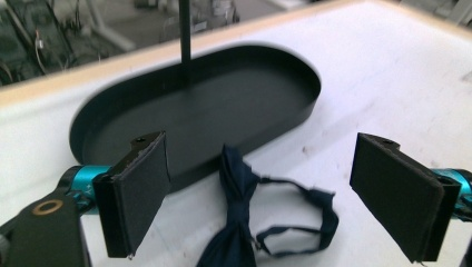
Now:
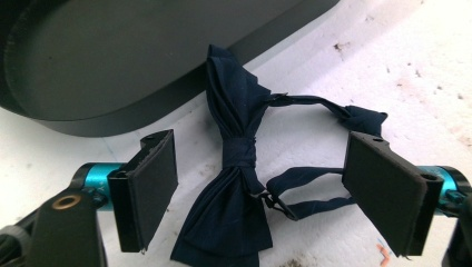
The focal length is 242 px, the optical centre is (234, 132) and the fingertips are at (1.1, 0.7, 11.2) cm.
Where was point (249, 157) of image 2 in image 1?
[245, 217]
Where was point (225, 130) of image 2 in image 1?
[229, 197]
